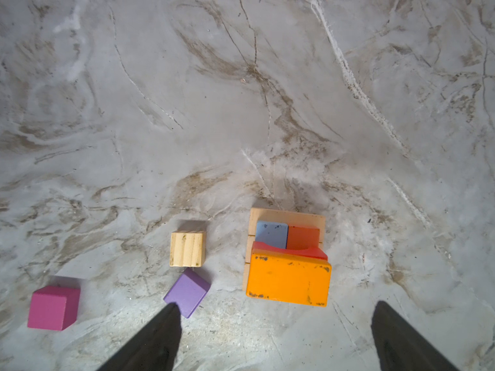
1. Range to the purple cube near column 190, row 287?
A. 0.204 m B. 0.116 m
A
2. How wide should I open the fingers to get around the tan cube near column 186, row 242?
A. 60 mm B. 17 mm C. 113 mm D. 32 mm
D
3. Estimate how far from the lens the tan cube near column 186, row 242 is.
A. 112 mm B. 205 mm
B
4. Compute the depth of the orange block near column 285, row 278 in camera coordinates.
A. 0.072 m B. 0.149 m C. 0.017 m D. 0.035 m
B
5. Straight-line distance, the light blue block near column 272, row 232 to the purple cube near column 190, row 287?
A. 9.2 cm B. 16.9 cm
A
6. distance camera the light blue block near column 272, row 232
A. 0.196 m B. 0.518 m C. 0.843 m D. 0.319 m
A
